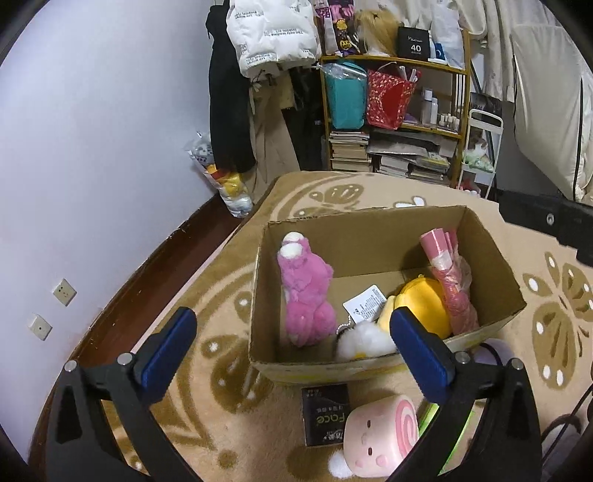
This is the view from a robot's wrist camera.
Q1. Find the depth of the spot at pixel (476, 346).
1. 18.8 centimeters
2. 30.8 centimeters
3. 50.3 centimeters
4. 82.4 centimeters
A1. 1

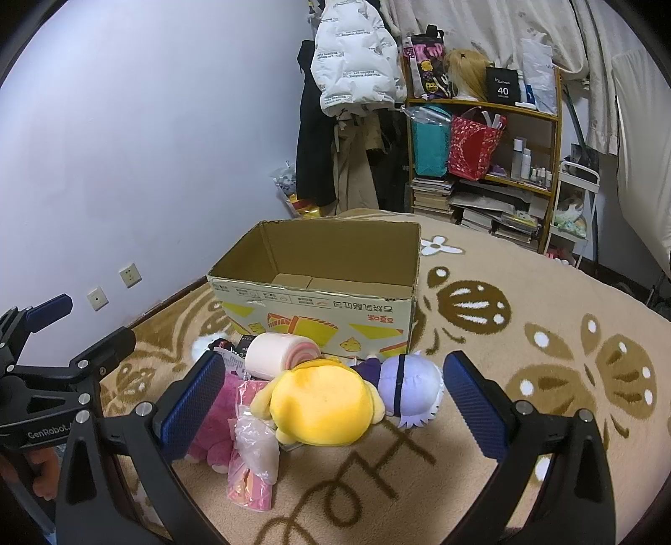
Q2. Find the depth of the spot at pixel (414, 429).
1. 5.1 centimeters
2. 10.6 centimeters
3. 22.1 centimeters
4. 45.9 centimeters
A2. 3

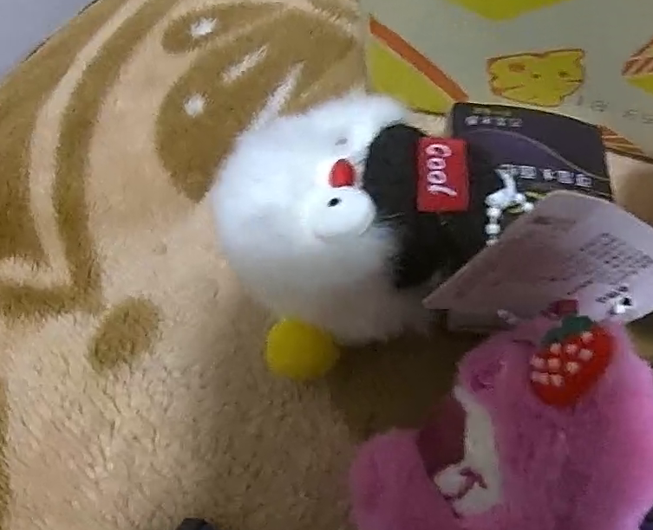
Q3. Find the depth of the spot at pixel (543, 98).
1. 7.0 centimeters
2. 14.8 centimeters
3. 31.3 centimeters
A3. 2

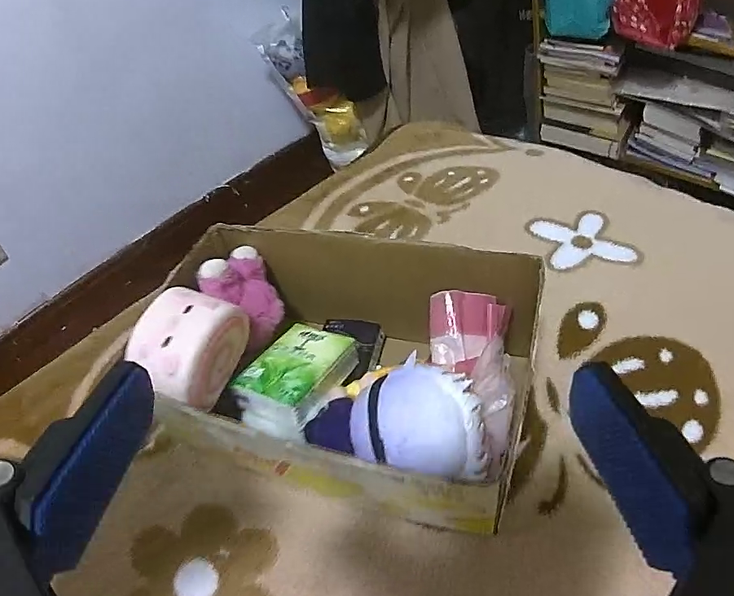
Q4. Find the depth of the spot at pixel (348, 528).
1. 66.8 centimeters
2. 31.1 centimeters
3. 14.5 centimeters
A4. 2

